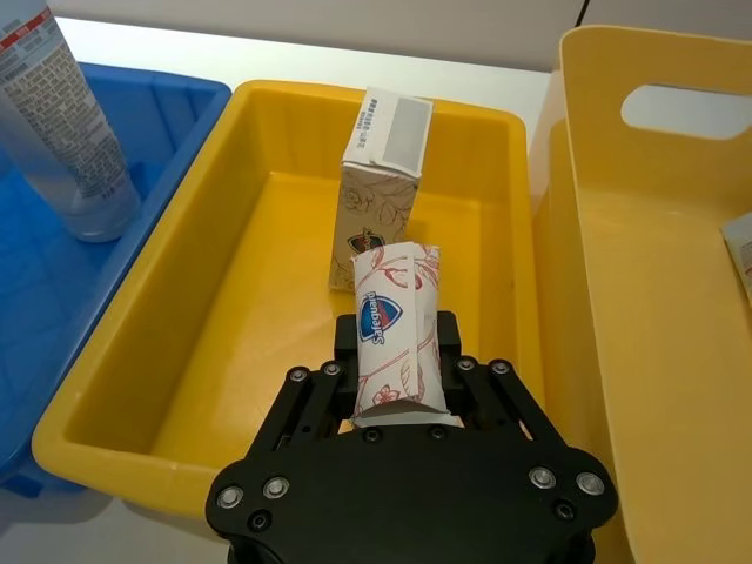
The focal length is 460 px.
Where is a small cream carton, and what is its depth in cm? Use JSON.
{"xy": [382, 161], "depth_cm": 17.3}
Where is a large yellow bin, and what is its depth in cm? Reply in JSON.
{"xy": [646, 320], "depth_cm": 28.6}
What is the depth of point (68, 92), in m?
0.204
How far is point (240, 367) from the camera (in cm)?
24.6
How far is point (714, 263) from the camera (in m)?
0.312
